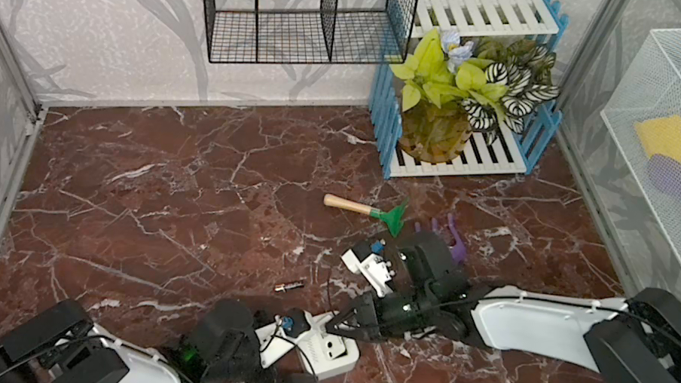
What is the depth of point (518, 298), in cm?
62.5
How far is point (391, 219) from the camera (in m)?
1.042
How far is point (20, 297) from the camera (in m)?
0.943
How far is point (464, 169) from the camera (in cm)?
110.5
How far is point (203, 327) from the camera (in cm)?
69.5
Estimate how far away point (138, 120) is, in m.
1.215
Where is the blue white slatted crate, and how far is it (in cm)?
(514, 148), 113.4 cm
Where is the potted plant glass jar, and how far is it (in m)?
(459, 90), 0.917 m
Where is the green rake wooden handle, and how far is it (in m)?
(392, 216), 1.045 m
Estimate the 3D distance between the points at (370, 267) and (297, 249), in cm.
19.5
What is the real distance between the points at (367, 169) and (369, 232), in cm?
15.1
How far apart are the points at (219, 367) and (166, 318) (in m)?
0.234
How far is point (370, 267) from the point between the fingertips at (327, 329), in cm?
11.7
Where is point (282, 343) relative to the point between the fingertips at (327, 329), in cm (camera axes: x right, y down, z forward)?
-7.0, -1.3, -10.0
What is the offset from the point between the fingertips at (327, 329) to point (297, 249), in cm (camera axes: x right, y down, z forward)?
-3.8, -9.4, 15.5
